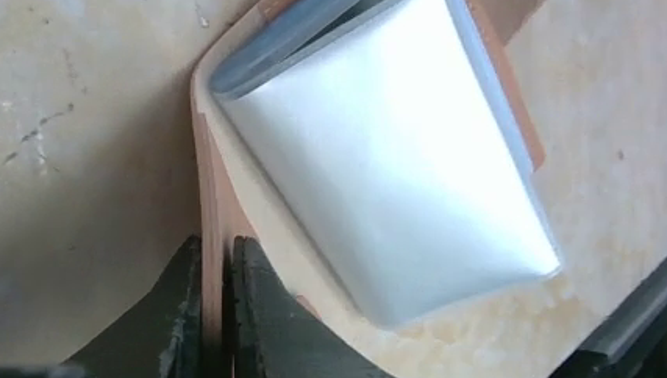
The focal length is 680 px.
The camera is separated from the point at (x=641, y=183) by 44.0 cm.
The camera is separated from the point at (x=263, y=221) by 17.8 cm.
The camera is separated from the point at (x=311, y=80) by 15.7 cm.
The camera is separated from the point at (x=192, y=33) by 15.8 cm.
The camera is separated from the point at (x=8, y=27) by 12.1 cm.
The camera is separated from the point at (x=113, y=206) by 14.3 cm.
